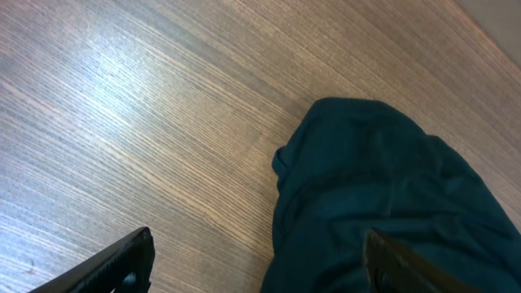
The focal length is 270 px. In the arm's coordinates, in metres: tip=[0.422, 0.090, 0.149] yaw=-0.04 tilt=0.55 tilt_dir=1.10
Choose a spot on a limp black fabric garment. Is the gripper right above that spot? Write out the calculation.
Limp black fabric garment: pixel (371, 174)
Spot straight below the gripper: (217, 187)
Gap right in the image: about 0.162 m
Gap up in the image: about 0.012 m
Image right, in the arm's axes = (cos(yaw), sin(yaw)) = (cos(-0.04), sin(-0.04)) = (0.999, -0.040)
Image up, in the arm's axes = (-sin(yaw), cos(yaw)) = (0.040, 0.999)
Move = gap right * image right + gap up * image up = 0.162 * (0.999, -0.040) + 0.012 * (0.040, 0.999) = (0.162, 0.006) m
Target = tip + move = (0.422, 0.090) + (0.162, 0.006) = (0.584, 0.096) m
Distance to move = sqrt(0.162^2 + 0.006^2) = 0.162 m
Lined up (within 0.02 m)? 0.162 >= 0.02, so no
